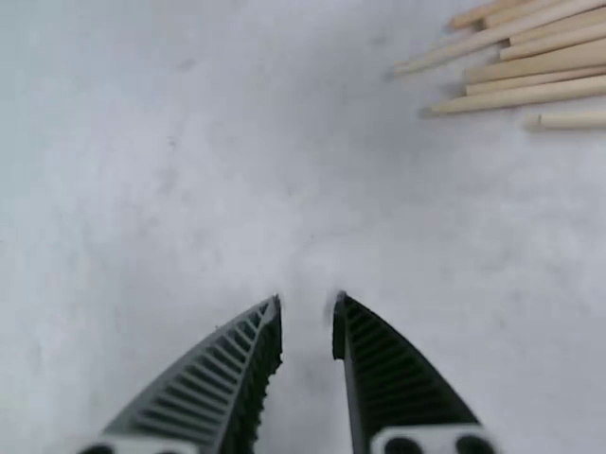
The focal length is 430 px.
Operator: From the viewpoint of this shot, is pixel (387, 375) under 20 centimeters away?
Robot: Yes.
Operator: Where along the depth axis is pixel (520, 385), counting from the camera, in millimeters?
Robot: Approx. 123 millimeters.
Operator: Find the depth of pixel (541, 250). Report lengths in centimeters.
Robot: Approx. 12.8 centimeters.
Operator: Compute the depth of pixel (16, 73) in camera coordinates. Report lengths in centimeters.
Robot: Approx. 22.2 centimeters.
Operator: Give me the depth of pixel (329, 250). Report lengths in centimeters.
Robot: Approx. 14.9 centimeters.
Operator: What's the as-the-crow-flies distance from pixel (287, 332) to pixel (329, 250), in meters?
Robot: Approx. 0.032 meters.
